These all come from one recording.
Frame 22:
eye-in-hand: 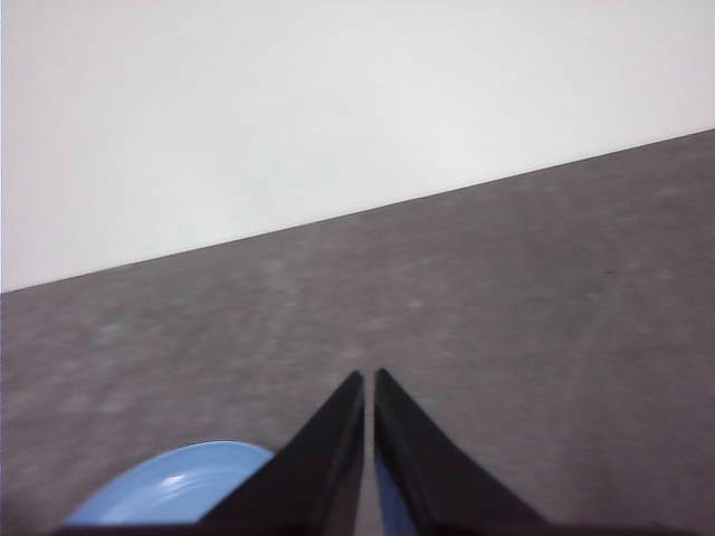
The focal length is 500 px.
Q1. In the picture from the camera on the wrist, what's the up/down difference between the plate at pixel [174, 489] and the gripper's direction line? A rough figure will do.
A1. down by 9 inches

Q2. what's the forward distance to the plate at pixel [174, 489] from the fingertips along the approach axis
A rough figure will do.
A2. 7 inches

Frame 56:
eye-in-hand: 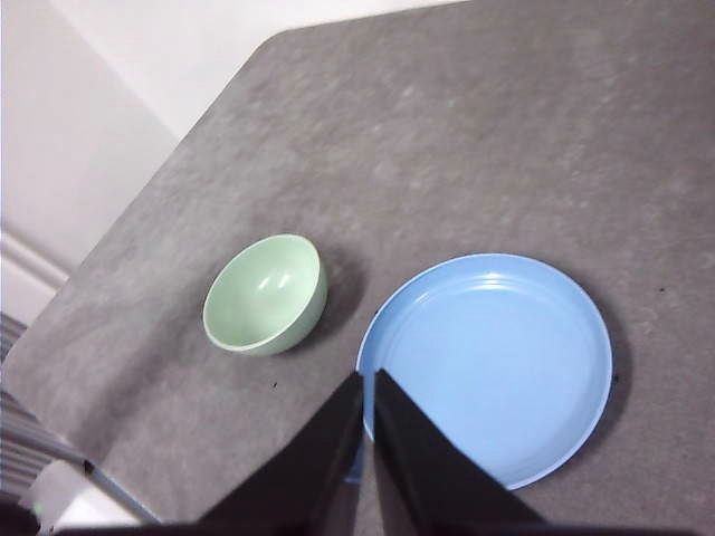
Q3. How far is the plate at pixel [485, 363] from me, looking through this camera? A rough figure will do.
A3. 16 inches

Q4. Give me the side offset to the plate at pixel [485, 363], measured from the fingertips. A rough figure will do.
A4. right by 4 inches

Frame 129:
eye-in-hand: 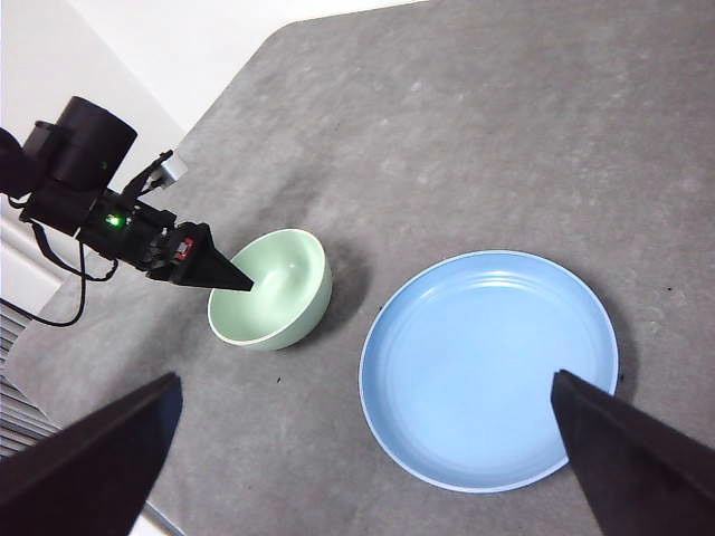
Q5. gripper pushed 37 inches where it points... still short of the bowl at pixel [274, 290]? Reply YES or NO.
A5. NO

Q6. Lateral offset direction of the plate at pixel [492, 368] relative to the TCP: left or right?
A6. right

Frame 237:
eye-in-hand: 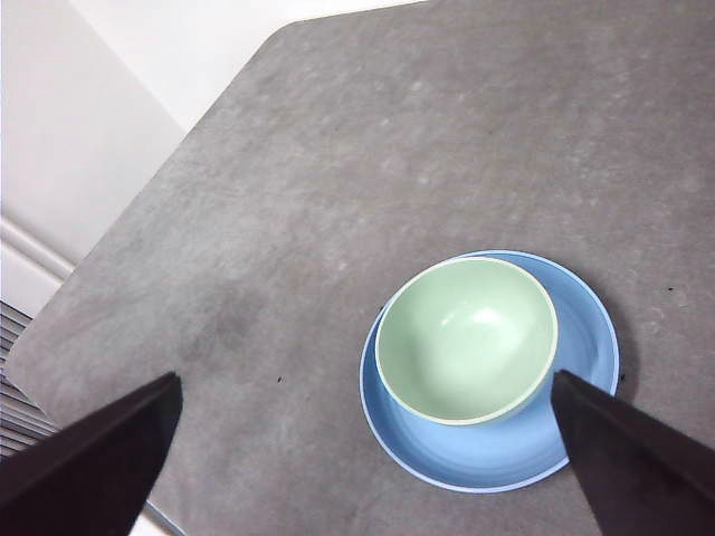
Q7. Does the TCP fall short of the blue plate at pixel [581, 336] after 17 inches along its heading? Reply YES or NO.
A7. NO

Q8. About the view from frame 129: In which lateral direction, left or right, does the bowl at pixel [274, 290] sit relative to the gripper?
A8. left

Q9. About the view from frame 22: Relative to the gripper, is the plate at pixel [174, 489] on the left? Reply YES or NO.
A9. YES

